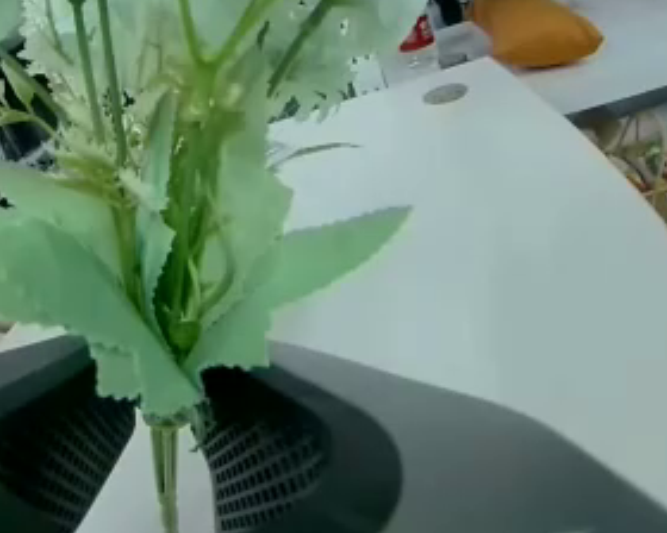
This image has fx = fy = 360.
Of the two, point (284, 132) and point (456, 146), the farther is point (284, 132).
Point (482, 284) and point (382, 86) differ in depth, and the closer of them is point (482, 284).
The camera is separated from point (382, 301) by 263 mm.
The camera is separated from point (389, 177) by 370 mm.
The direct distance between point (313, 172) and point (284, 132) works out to 147 mm.
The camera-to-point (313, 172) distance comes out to 415 mm.
